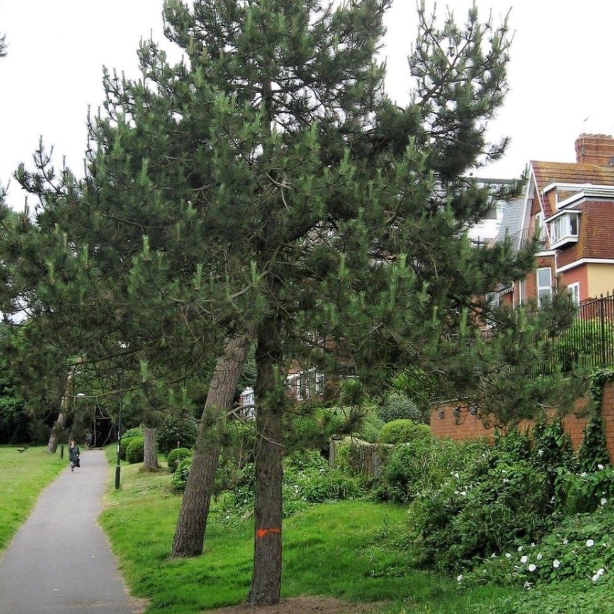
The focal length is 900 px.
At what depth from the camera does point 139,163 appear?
11.3 metres

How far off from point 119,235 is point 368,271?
3.07 m

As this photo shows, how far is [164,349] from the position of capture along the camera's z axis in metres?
11.1

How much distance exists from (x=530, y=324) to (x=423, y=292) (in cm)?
169

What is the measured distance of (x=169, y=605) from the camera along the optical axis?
1330 cm

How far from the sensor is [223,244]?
1119cm

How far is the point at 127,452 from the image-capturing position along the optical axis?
45.2 meters

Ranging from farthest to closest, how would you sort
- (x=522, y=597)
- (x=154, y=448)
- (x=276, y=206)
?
(x=154, y=448)
(x=276, y=206)
(x=522, y=597)

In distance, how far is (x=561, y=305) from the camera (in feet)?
38.8

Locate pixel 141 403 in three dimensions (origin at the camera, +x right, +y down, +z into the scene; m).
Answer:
(-1.74, 1.01, 9.50)

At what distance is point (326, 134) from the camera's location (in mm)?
12109

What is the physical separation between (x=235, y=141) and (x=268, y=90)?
1.96 meters

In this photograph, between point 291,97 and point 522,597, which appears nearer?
point 522,597

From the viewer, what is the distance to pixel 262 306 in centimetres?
1011

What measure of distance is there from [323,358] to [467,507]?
4637mm

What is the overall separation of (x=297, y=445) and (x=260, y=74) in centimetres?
488

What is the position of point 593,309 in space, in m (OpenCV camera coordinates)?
(4.87, 0.05, 15.37)

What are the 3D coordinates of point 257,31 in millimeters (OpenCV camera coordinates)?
(-627, -3493, 11477)

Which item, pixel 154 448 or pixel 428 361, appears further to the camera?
pixel 154 448

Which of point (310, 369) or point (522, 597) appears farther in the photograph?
point (310, 369)

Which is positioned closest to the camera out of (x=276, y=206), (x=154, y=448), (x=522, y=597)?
(x=522, y=597)

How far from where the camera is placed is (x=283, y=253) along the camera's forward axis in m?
12.0

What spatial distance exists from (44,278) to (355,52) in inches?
203
